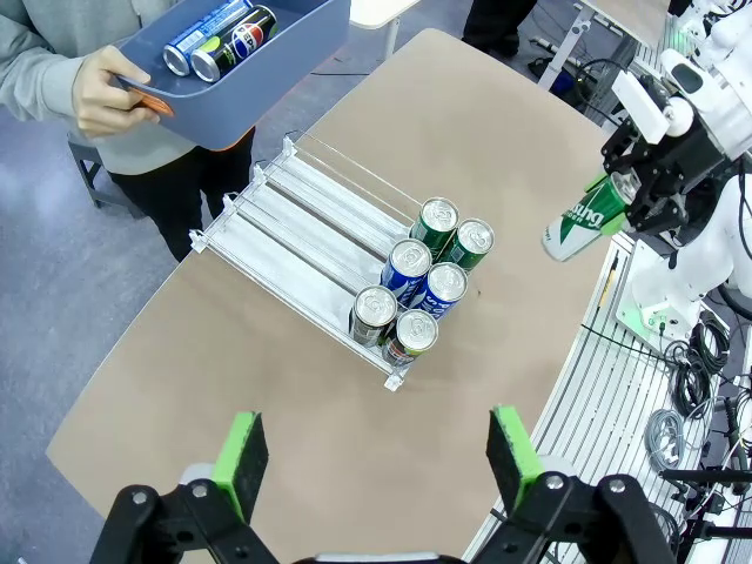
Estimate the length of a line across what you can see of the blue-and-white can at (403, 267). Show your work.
True size ≈ 4.8 cm
Opposite edges: (388, 259), (422, 279)
Apparent size = √((422 - 388)² + (279 - 259)²) = 39 px
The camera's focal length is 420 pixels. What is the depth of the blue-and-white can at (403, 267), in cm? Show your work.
Depth = focal length × true size / apparent size = 420 × 4.8 / 39 = 51.7 cm
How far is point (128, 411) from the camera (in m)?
0.520
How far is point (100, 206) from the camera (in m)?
1.542
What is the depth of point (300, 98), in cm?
191.5
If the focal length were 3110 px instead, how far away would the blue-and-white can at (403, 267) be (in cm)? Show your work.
Depth = focal length × true size / apparent size = 3110 × 4.8 / 39 = 382.8 cm
